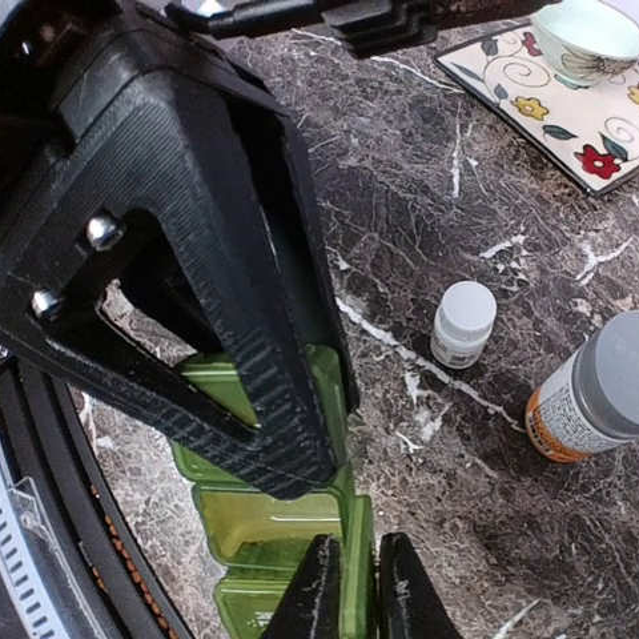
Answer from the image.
A gripper closing on the white bottle near (x=466, y=313) needs an opening of about 3.2 centimetres.
The white bottle near (x=466, y=313) sits 22.9 centimetres from the camera.
